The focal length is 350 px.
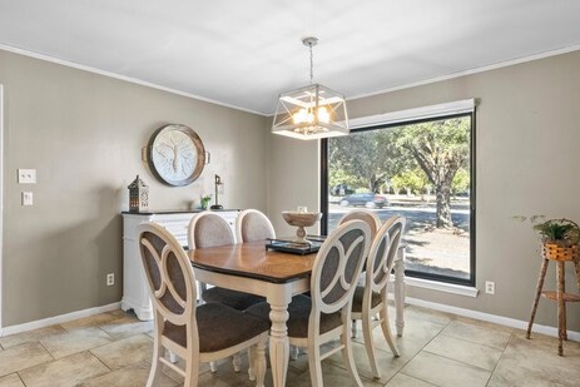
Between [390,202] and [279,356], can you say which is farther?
[390,202]

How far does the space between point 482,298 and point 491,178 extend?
1132mm

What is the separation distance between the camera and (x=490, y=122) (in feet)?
11.4

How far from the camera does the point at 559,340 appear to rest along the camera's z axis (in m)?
2.80

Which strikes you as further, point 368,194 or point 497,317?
point 368,194

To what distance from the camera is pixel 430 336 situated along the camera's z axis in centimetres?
305

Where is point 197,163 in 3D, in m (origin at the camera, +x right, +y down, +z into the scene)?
(-1.16, -0.37, 4.16)

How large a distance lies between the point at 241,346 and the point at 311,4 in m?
2.10

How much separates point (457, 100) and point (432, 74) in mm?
356

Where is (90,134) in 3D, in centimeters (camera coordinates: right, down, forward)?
(-195, -57, 319)

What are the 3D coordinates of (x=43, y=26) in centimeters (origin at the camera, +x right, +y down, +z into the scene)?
(-182, -123, 237)

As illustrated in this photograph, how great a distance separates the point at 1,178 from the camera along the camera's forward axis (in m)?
2.61

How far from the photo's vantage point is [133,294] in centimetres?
324

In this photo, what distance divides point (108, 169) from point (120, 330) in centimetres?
155

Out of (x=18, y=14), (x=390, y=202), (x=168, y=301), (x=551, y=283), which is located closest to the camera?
(x=168, y=301)

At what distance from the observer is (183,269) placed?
1581 mm

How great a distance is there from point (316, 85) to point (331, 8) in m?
0.49

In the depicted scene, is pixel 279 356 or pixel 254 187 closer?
pixel 279 356

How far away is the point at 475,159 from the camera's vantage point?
360 cm

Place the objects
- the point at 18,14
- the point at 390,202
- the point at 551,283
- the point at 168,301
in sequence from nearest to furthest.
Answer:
the point at 168,301 → the point at 18,14 → the point at 551,283 → the point at 390,202

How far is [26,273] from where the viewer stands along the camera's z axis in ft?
9.02

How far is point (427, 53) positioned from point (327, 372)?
8.76ft

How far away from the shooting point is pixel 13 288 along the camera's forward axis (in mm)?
2666
